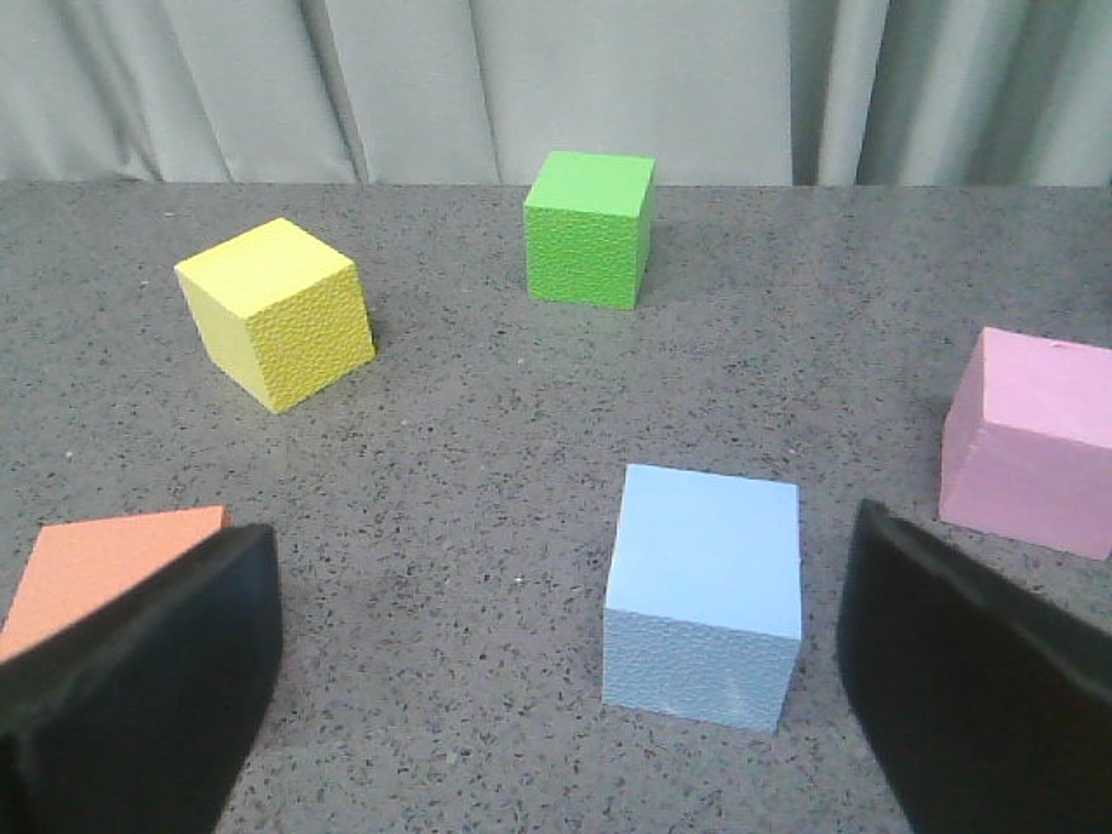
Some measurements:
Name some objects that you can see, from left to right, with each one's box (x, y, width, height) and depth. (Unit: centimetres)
yellow cube: [175, 219, 200, 195]; 38.9 cm
green cube: [525, 151, 130, 158]; 43.9 cm
light blue cube: [603, 464, 198, 267]; 25.9 cm
pink cube: [940, 327, 172, 232]; 32.0 cm

